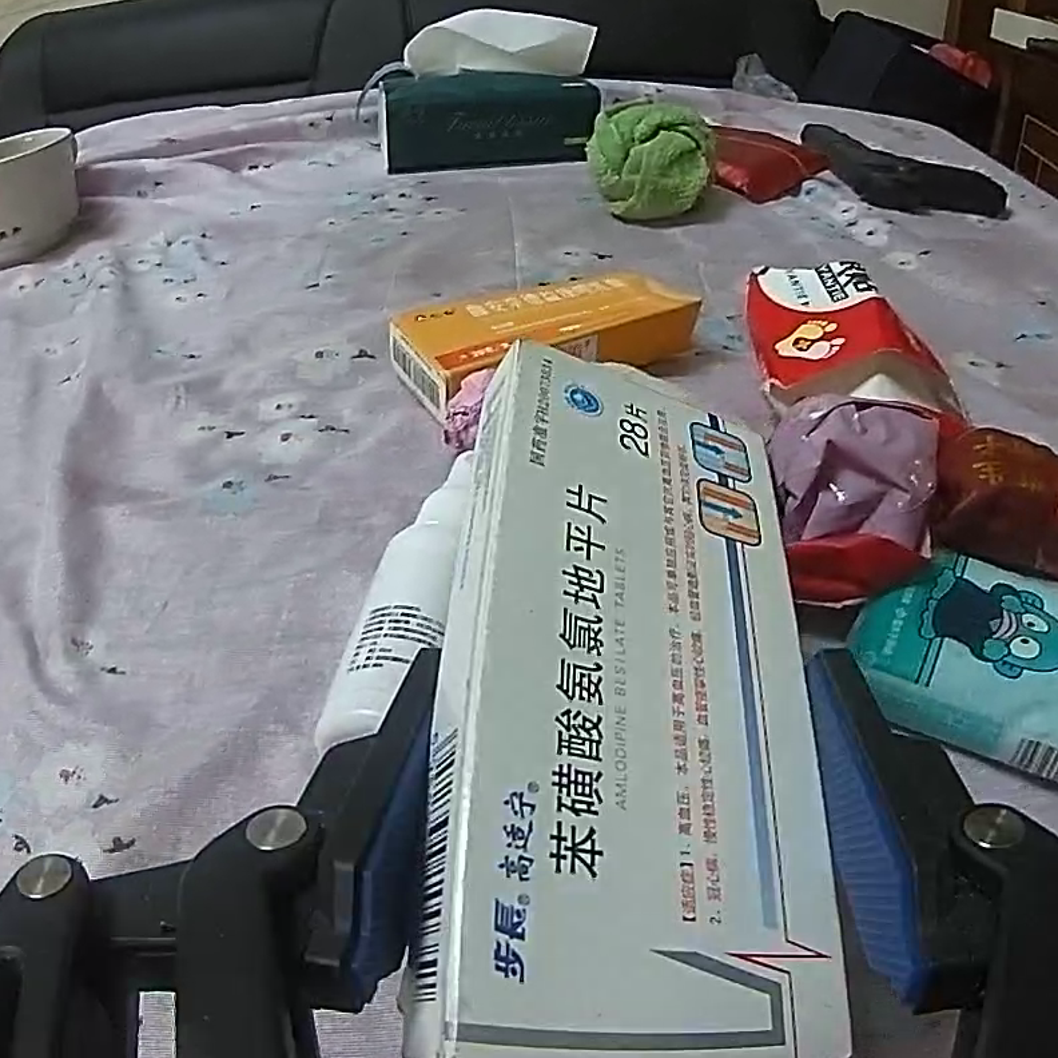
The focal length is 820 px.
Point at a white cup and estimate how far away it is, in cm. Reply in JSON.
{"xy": [14, 191], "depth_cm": 34.3}
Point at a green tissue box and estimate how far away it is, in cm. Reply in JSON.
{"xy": [444, 119], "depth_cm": 48.5}
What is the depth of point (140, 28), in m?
1.268
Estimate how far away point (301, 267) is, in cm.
36.4
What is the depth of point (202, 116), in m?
0.602
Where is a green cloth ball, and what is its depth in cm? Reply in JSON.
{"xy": [652, 155], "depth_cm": 42.0}
